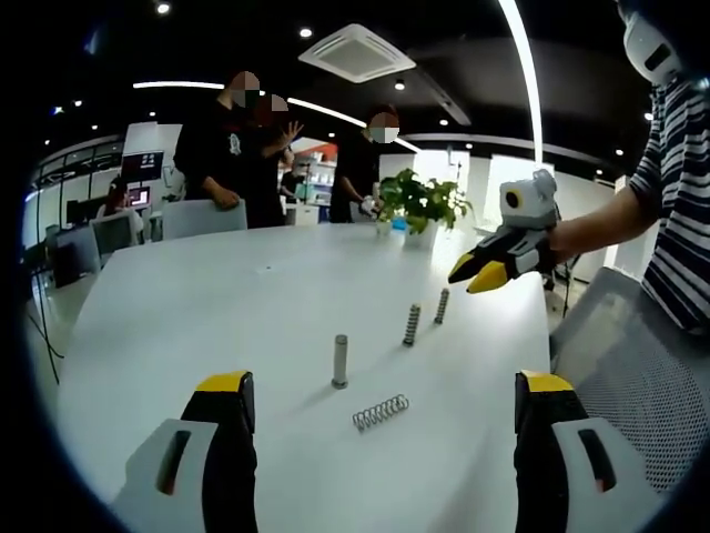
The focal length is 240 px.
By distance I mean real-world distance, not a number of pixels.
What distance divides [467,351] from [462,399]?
0.317ft

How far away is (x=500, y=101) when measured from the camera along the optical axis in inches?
97.19

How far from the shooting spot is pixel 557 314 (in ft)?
6.50

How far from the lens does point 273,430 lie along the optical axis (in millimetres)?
148

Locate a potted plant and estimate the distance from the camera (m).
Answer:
(416, 199), 0.915 m

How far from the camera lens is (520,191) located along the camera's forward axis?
9.40 inches

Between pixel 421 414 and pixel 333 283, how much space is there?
1.108 ft

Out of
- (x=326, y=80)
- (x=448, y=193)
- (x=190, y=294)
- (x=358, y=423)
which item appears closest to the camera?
(x=358, y=423)

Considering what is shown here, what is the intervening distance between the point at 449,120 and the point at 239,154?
414.3 cm

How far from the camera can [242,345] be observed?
0.24m

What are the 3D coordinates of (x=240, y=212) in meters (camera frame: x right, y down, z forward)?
(-0.670, -0.306, 1.012)

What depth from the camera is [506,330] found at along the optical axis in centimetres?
35.6

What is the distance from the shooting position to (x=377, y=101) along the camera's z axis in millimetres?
3360

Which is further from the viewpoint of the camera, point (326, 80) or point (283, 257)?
point (326, 80)

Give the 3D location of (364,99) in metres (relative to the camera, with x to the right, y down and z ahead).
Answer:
(-0.165, -3.057, 3.291)

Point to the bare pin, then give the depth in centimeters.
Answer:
(341, 361), 20.8 centimeters

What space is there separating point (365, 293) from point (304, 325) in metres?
0.17

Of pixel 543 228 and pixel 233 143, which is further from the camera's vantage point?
pixel 233 143

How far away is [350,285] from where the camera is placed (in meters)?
0.48
